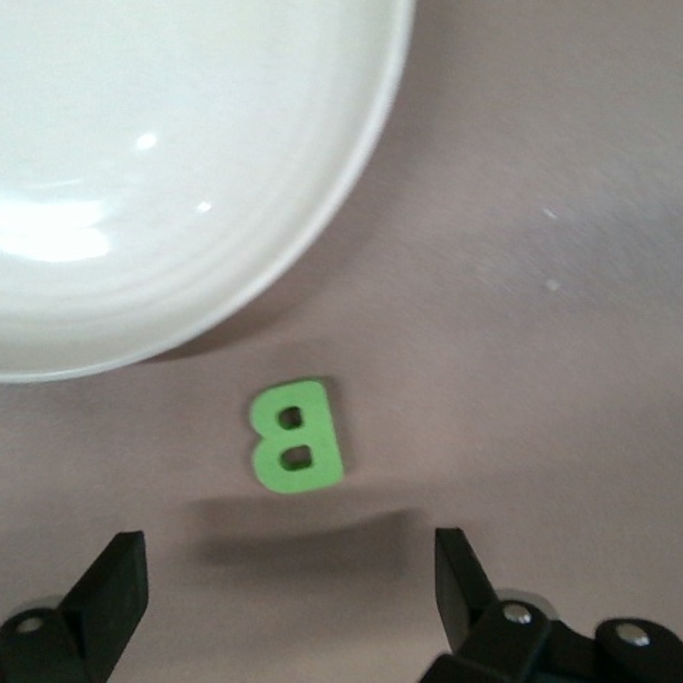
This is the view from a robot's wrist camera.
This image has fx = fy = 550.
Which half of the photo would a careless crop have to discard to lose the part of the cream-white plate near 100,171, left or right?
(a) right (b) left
b
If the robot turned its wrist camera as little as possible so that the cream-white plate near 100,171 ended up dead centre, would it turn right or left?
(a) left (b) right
a
